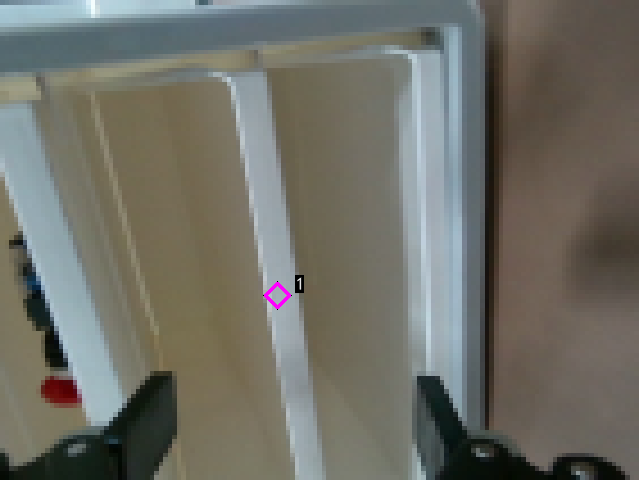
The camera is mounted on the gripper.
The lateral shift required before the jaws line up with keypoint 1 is 0.6 cm left.
